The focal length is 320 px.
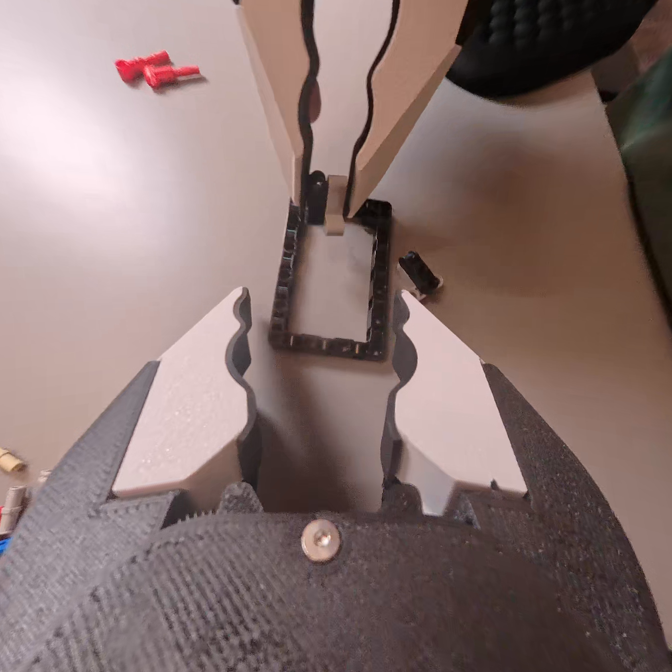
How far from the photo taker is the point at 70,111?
0.169 metres

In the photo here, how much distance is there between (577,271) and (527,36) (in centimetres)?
15.8

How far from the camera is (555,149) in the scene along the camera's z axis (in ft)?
0.692

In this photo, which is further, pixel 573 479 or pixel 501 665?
pixel 573 479

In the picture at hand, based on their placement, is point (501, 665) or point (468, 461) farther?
point (468, 461)

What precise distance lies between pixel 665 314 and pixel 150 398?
26.2 centimetres

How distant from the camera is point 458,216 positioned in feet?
0.621

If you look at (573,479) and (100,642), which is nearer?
(100,642)

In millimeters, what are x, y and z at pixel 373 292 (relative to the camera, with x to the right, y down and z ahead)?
(19, -23, 166)

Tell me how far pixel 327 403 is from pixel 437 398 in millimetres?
80

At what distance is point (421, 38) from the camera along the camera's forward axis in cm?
9.1

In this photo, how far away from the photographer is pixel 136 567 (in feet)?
0.156

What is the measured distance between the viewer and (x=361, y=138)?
116 millimetres

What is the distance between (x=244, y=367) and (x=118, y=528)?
0.193 feet

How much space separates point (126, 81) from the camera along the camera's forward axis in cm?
17.7

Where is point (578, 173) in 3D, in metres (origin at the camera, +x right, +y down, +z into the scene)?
(0.156, -0.107, 0.209)

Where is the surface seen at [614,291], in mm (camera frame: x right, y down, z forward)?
(160, -27, 191)

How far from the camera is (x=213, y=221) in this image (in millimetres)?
167

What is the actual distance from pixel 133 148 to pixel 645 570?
332 millimetres

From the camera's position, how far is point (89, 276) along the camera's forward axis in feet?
0.498

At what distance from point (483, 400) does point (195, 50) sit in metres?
0.258
